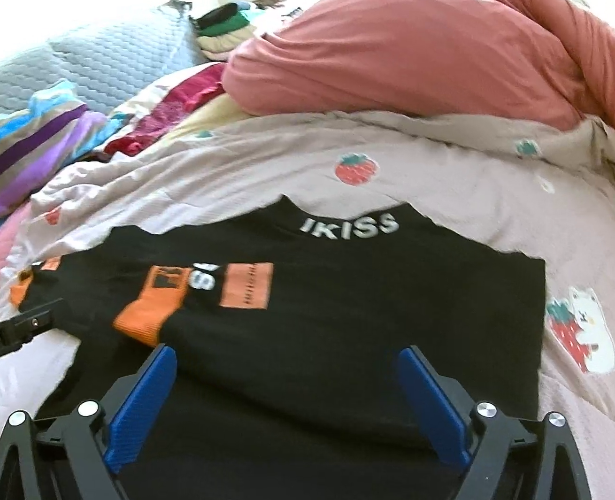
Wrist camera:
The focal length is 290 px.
How much distance separates the camera from pixel (231, 275)?
(1) 39.9 centimeters
(2) 25.5 centimeters
-> (2) 25.5 centimeters
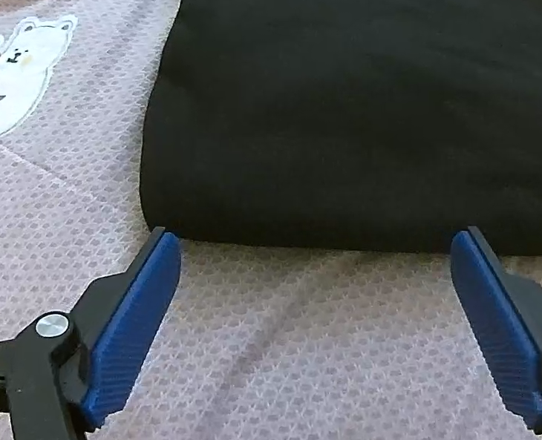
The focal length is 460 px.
How much distance separates the camera from pixel (307, 375)?
(1) 4.7 centimeters
(2) 2.6 centimeters
(3) 14.8 centimeters
(4) 8.3 centimeters
-> (3) 14.8 centimeters
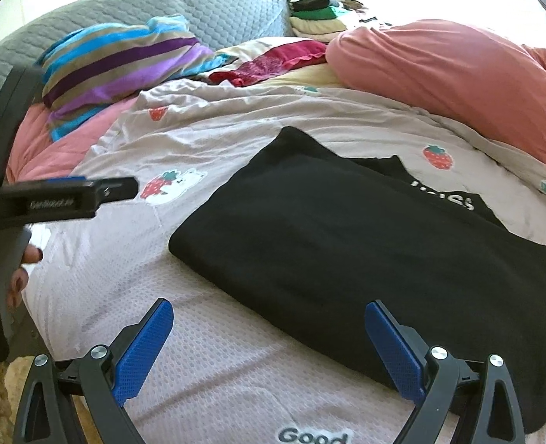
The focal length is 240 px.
How much distance separates the camera from pixel (299, 246)?
(1) 18.6 centimeters
(2) 27.6 centimeters
(3) 40.9 centimeters
-> (1) 18.6 centimeters
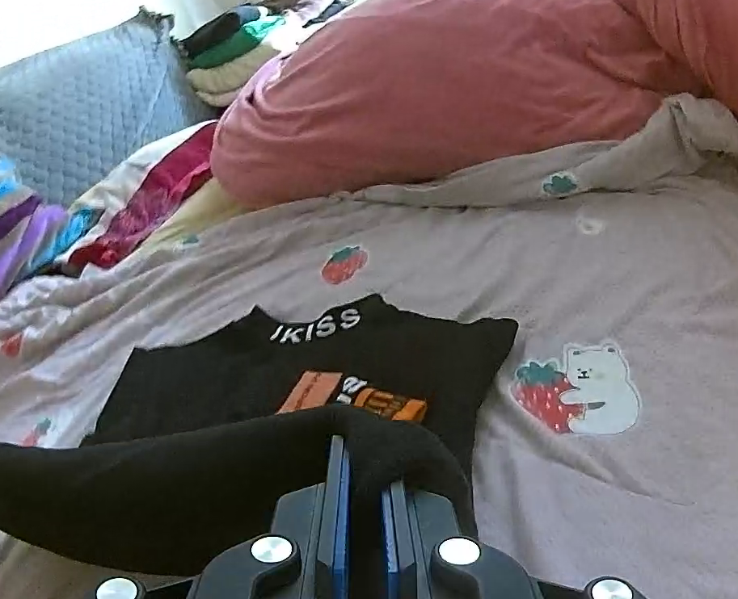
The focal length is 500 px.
How much distance separates the camera from pixel (27, 95)?
(1) 28.7 centimeters
(2) 115.3 centimeters
(3) 57.6 centimeters
-> (2) 115.3 centimeters
